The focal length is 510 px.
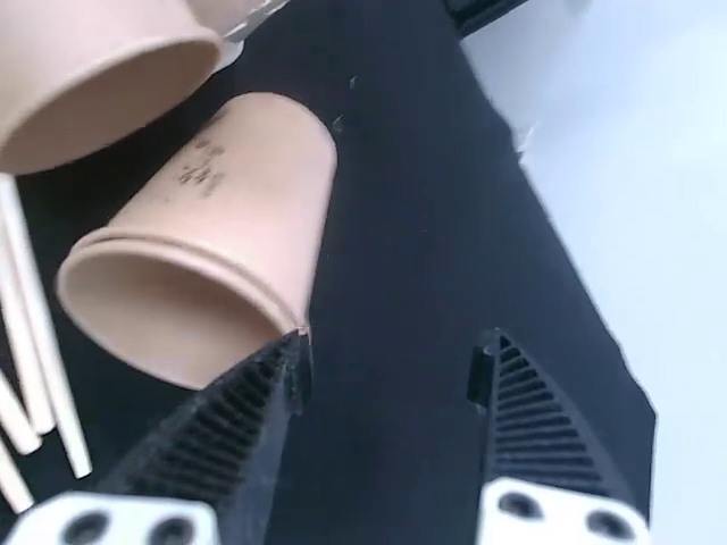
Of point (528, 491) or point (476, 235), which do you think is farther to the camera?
point (476, 235)

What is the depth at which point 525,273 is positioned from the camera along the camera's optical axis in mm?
406

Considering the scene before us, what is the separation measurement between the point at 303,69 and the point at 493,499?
24.4cm

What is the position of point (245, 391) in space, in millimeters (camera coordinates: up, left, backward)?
(-26, 22, -104)

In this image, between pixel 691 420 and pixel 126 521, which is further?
pixel 691 420

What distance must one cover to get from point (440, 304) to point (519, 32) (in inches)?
37.87

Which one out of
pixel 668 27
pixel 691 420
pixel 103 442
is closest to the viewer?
pixel 103 442

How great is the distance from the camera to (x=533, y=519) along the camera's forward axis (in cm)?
7.5

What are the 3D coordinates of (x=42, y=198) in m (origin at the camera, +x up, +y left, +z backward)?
(0.022, 0.104, -0.171)

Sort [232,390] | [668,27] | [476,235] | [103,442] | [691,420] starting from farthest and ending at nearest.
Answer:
[668,27]
[691,420]
[476,235]
[103,442]
[232,390]

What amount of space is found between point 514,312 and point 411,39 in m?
0.21

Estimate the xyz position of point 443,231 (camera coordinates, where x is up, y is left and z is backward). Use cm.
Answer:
(2.2, -5.6, -33.6)

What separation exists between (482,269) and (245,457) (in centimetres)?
29.4

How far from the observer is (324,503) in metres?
0.23

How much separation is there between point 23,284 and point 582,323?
43.3 cm

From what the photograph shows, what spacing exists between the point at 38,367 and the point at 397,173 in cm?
21.5

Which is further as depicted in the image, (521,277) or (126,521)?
(521,277)

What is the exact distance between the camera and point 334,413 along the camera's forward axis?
239mm

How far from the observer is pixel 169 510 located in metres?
0.07

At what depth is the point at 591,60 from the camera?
962 mm

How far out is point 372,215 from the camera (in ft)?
0.94

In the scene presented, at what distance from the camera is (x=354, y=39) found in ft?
1.02

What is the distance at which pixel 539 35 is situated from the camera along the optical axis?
104.7cm
